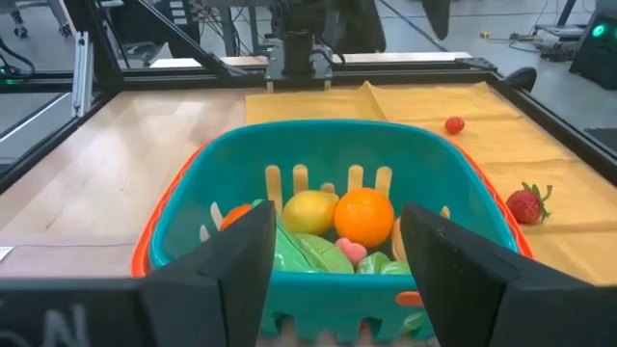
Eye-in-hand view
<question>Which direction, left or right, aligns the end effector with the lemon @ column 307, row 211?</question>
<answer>I'd say left.</answer>
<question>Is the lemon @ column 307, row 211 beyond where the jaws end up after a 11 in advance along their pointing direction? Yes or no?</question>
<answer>No.</answer>
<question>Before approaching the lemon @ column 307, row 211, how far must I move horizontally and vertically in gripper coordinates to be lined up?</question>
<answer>Shift 0.4 in to the left and 2.9 in down.</answer>
